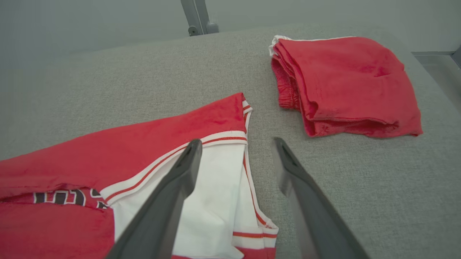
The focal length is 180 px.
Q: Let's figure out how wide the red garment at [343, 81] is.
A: 155 mm
